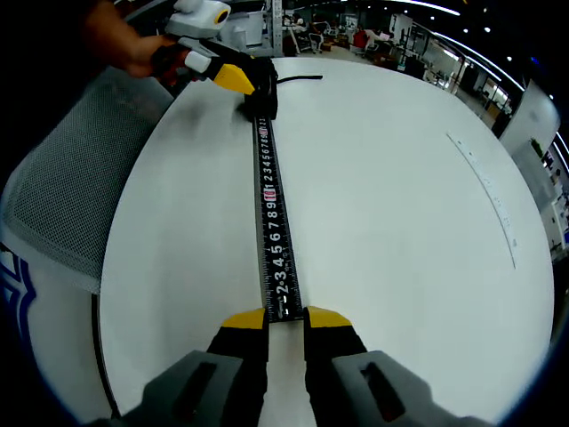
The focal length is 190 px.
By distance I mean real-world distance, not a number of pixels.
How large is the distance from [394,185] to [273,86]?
7.47 inches

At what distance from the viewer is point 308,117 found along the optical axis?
9.41 inches

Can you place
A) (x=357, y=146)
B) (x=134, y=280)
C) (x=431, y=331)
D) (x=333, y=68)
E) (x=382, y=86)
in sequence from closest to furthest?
(x=431, y=331)
(x=134, y=280)
(x=357, y=146)
(x=382, y=86)
(x=333, y=68)

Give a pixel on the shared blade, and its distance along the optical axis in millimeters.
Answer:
[271,222], 143 millimeters

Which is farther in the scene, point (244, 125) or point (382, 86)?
point (382, 86)

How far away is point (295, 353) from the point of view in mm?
110

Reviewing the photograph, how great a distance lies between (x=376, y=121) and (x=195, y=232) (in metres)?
0.29

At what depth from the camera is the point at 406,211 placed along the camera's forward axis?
6.53 inches

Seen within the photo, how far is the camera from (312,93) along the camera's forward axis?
28.3 centimetres

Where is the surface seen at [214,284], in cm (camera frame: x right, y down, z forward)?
(-5.8, 5.0, 13.5)

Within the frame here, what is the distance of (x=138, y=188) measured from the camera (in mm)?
185

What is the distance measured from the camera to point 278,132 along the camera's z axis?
0.727ft

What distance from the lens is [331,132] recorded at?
22.2 cm

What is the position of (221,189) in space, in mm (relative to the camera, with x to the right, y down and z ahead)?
(-66, -32, 179)

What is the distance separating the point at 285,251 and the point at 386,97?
0.40 m

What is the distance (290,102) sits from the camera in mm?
263

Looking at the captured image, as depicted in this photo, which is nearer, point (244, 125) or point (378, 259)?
point (378, 259)

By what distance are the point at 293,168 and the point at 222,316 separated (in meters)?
0.15
